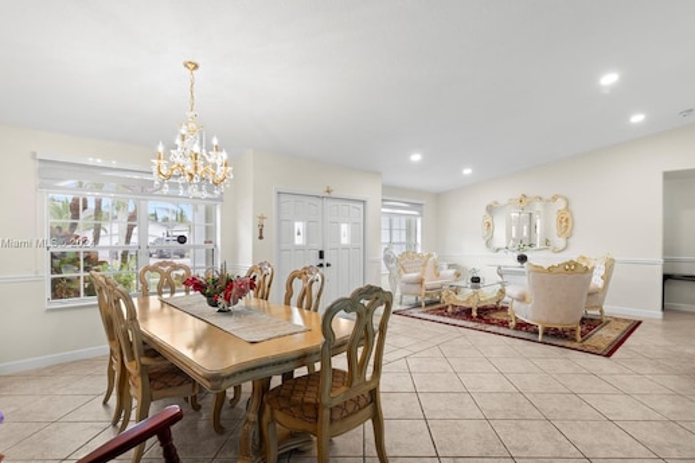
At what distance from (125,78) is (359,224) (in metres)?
3.81

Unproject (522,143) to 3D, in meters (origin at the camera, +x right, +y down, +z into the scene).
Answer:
(2.63, -1.31, 5.13)

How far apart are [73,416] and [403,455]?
90.5 inches

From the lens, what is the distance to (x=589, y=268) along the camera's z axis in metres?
3.75

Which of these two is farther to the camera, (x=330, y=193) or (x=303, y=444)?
(x=330, y=193)

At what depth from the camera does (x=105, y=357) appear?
3.60 m

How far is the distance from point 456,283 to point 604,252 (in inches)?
97.6

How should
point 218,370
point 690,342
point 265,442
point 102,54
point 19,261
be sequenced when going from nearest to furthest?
point 218,370, point 265,442, point 102,54, point 19,261, point 690,342

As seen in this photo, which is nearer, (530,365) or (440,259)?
(530,365)

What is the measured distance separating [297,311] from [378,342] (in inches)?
35.4

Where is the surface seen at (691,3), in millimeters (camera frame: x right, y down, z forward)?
(2453, -1618, 2447)

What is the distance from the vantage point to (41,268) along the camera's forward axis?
3.36 metres

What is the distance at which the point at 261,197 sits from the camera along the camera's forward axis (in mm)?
4470

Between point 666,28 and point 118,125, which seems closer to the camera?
point 666,28

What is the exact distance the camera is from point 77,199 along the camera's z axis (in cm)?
362

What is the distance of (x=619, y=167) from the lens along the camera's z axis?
5.51 m

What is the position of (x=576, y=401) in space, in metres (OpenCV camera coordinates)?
(1.76, 1.31, 2.55)

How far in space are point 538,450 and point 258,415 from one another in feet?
5.42

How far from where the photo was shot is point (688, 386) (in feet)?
9.03

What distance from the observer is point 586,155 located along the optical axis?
19.3 feet

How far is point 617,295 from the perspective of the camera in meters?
5.46

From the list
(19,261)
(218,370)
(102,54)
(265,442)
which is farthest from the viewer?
(19,261)

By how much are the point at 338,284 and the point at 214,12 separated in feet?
13.3
